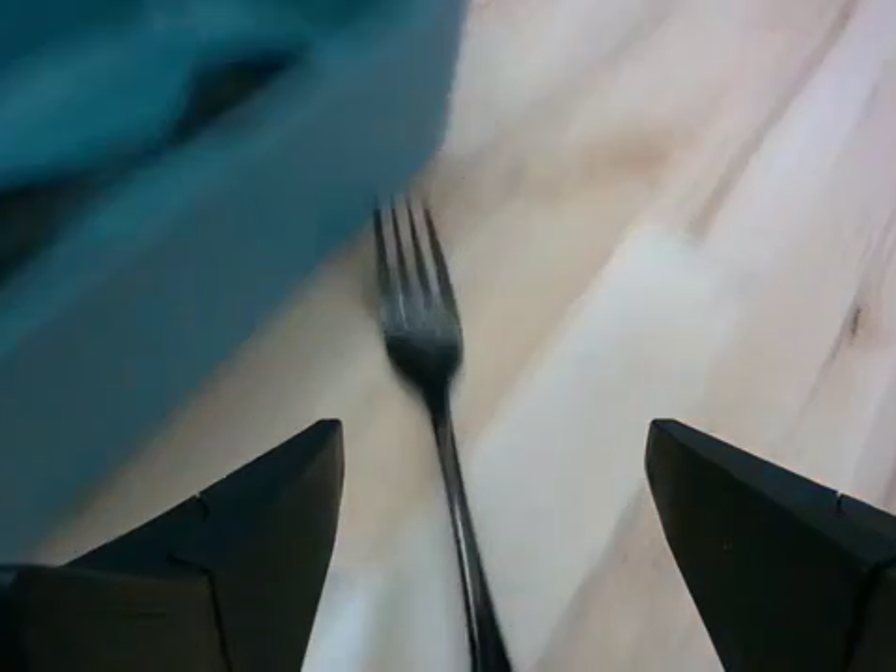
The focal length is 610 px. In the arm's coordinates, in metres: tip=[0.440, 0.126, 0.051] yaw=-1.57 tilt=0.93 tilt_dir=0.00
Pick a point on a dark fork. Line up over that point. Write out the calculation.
Dark fork: pixel (420, 316)
Where the gripper would land: (482, 529)
Gap right in the picture ≈ -0.017 m
Gap up in the picture ≈ 0.063 m
Picture right, in the arm's axes = (cos(yaw), sin(yaw)) = (cos(-1.57), sin(-1.57)) = (0.001, -1.000)
Picture up, in the arm's axes = (-sin(yaw), cos(yaw)) = (1.000, 0.001)
Move = gap right · picture right + gap up · picture up = -0.017 · (0.001, -1.000) + 0.063 · (1.000, 0.001) = (0.063, 0.017) m
New position = tip + move = (0.440, 0.126) + (0.063, 0.017) = (0.503, 0.143) m
Distance to move = √(0.063² + 0.017²) = 0.065 m
Lined up already (within 0.02 m)? 0.065 ≥ 0.02, so no
